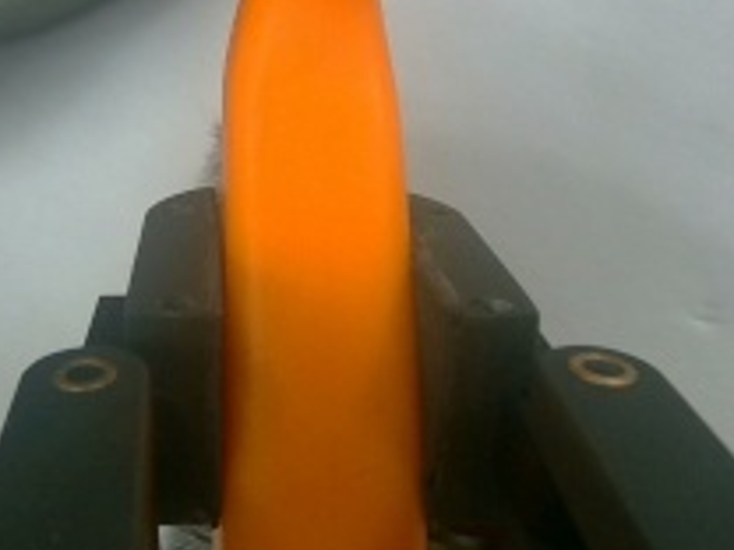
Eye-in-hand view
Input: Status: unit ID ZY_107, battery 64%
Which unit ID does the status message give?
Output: ZY_107
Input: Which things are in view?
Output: Gripper jaws, an orange object, a pale surface
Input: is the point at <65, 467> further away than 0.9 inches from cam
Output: yes
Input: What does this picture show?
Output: A dark two-jawed gripper is holding a smooth, bright orange object in front of a plain pale grey surface.
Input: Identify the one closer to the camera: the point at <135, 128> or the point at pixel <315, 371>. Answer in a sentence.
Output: It's the point at pixel <315, 371>.
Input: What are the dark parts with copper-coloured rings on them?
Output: They are parts of the gripper.
